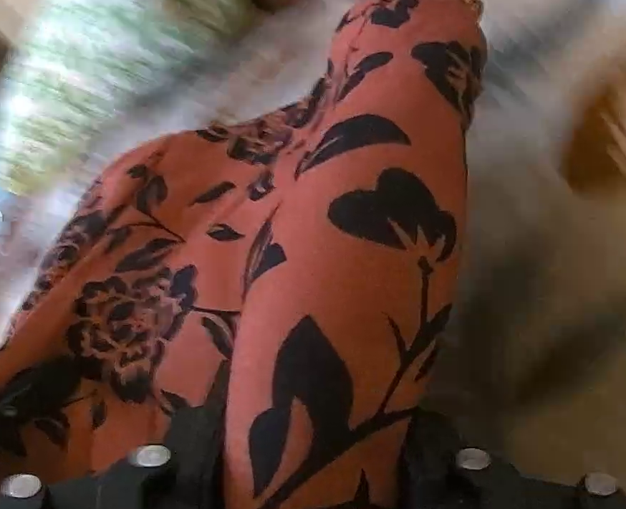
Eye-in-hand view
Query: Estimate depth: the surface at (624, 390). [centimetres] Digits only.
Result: 14.0
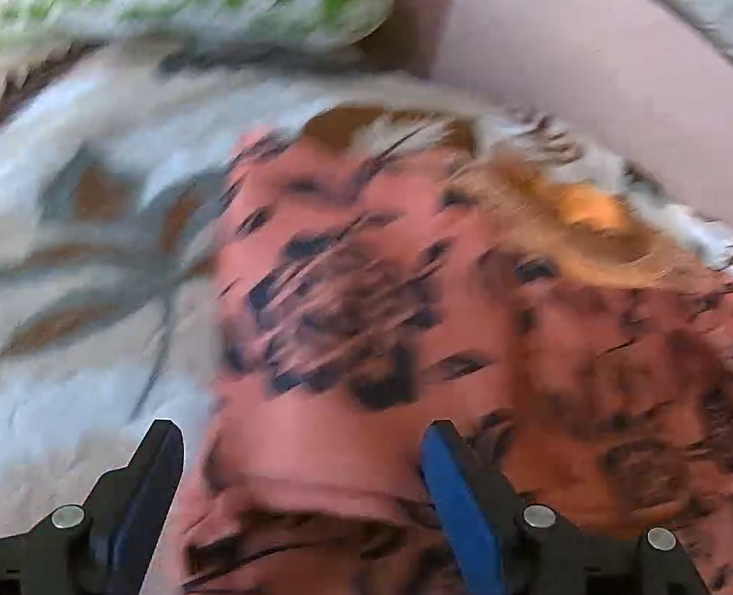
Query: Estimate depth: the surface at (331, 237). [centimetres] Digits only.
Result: 19.3
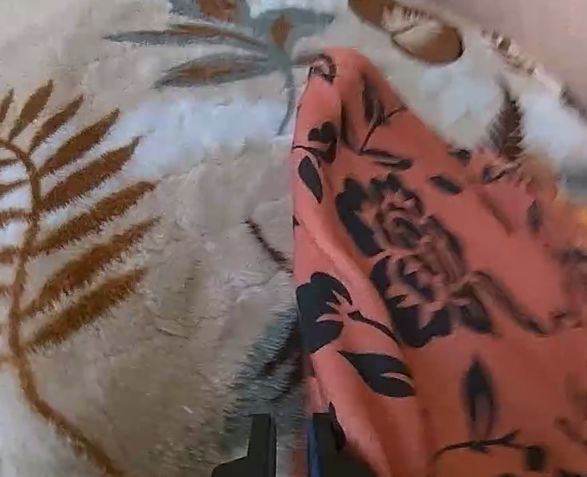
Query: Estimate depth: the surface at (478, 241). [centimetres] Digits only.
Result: 18.5
